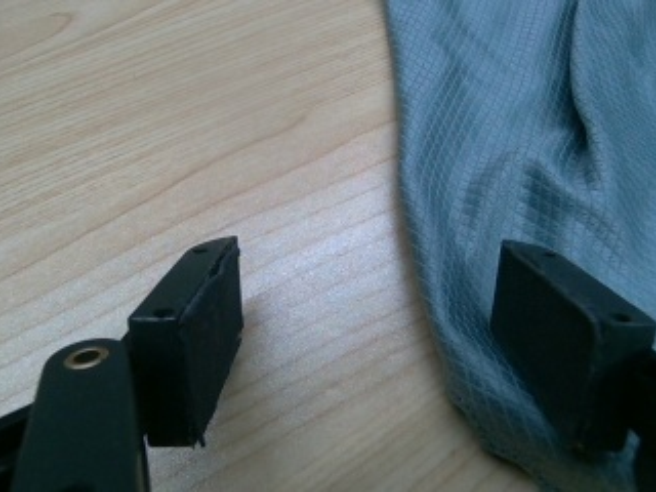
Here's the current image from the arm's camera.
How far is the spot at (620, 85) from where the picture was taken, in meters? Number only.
0.15
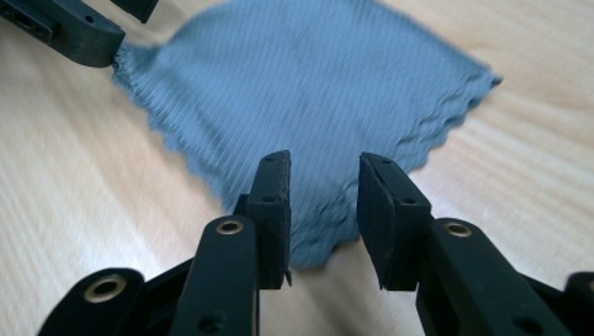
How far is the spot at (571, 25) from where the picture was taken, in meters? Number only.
0.16
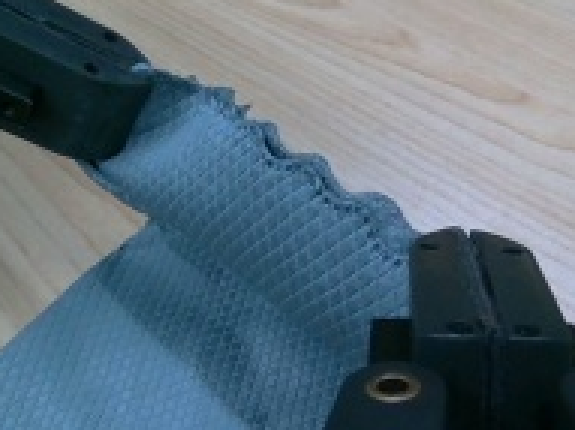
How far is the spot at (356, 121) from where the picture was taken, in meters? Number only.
0.22
